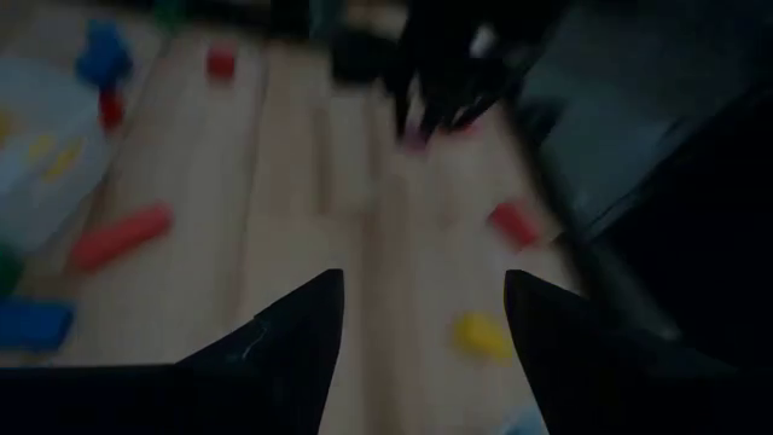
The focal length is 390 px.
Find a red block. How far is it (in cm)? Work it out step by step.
Position in the image: (103, 243)
Edge pixels: (114, 224), (127, 249)
Size in pixels = sqrt((127 - 114)^2 + (249 - 224)^2) = 28 px
Real size ≈ 2.5 cm
Distance from the camera = focal length * real size / size in pixels = 390 * 2.5 / 28 = 34.8 cm
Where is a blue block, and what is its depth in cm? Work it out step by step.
Position in the image: (36, 322)
Edge pixels: (33, 351), (37, 301)
Size in pixels = sqrt((37 - 33)^2 + (351 - 301)^2) = 50 px
Real size ≈ 3.5 cm
Distance from the camera = focal length * real size / size in pixels = 390 * 3.5 / 50 = 27.3 cm
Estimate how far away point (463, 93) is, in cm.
32.7
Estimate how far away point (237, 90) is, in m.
0.51
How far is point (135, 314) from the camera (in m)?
0.32
